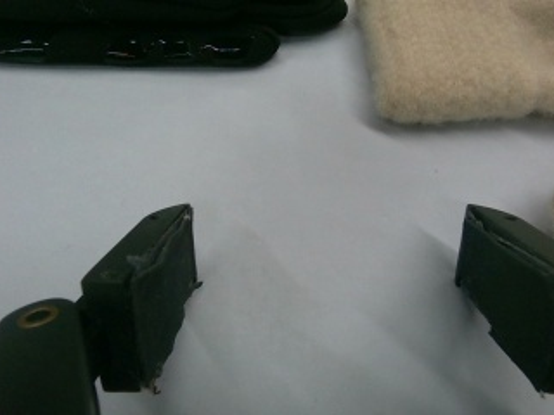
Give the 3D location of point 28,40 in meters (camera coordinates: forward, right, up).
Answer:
(0.150, -0.097, 0.065)

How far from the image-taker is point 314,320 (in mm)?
100

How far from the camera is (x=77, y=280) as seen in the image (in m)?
0.109

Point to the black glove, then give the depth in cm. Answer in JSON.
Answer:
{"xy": [128, 33], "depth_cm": 14.9}

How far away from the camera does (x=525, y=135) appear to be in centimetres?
12.7

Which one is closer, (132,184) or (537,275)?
(537,275)

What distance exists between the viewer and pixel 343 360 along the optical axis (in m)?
0.095

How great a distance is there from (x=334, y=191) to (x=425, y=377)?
5.8cm

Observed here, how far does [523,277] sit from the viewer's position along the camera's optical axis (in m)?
0.066

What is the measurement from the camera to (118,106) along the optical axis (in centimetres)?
14.1

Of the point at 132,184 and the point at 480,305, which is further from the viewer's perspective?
the point at 132,184

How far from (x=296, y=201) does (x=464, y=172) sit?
5.6 centimetres

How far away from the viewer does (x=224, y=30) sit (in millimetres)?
147

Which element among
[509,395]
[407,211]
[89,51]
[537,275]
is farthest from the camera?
[89,51]

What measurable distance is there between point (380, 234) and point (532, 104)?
0.229ft

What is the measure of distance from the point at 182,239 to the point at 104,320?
0.026 metres

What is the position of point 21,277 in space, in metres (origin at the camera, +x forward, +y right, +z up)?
(0.111, -0.073, -0.020)

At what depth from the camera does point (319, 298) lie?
4.07 inches
